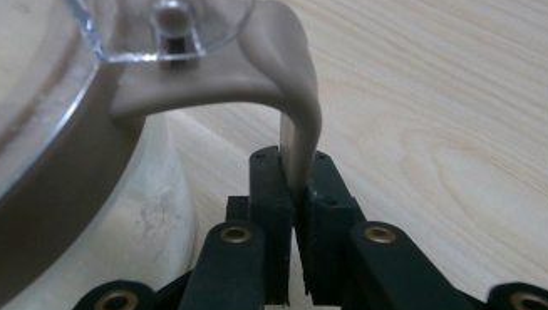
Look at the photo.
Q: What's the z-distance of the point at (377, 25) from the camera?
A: Roughly 18.0 centimetres.
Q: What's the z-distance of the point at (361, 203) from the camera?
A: Roughly 13.4 centimetres.
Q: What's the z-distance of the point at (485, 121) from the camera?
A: Roughly 15.7 centimetres.
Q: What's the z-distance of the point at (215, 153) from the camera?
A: Roughly 13.9 centimetres.
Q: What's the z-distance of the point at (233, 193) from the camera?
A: Roughly 13.1 centimetres.
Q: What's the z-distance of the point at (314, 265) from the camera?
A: Roughly 7.7 centimetres.
